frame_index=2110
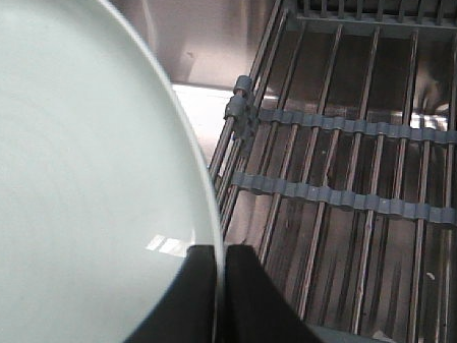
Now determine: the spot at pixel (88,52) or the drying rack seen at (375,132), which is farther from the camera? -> drying rack seen at (375,132)
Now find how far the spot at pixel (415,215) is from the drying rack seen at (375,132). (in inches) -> 3.2
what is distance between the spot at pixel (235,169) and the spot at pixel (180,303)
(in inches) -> 12.6
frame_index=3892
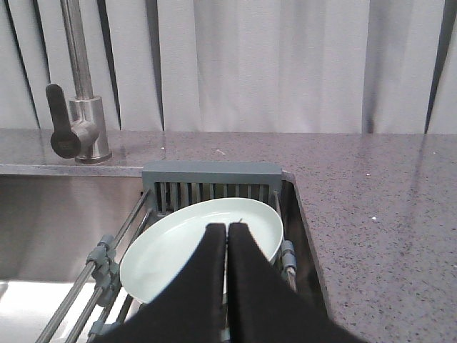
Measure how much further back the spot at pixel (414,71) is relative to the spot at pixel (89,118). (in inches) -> 3.6
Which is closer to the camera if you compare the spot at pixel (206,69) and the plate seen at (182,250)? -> plate seen at (182,250)
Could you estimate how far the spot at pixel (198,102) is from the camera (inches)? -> 25.1
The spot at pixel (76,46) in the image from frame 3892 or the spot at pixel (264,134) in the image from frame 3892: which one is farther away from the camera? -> spot at pixel (264,134) in the image from frame 3892
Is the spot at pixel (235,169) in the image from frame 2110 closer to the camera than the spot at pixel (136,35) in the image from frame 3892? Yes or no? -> Yes.
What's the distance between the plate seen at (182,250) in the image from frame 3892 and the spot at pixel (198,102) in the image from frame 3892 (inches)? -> 12.4
